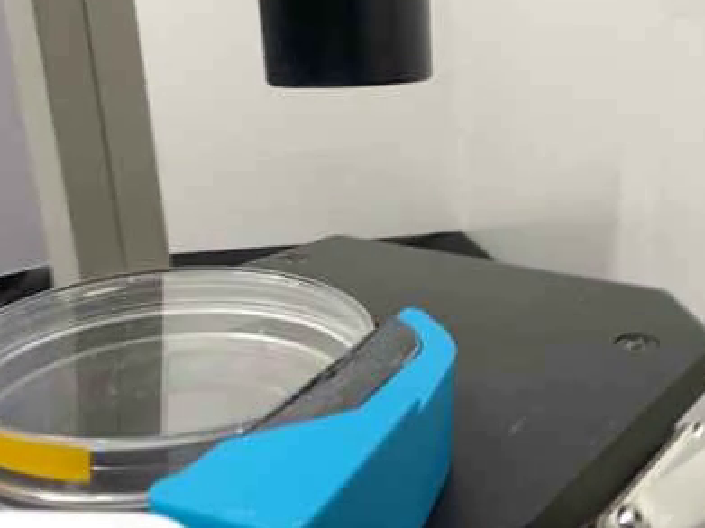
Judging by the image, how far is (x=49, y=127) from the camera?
1.056 feet

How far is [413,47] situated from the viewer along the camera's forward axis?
0.691 feet

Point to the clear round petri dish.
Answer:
(150, 386)

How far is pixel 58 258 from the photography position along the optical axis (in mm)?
343

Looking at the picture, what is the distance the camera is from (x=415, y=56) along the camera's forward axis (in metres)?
0.212

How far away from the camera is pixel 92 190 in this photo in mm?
336

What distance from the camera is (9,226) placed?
1.556 ft

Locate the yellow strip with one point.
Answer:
(24, 453)
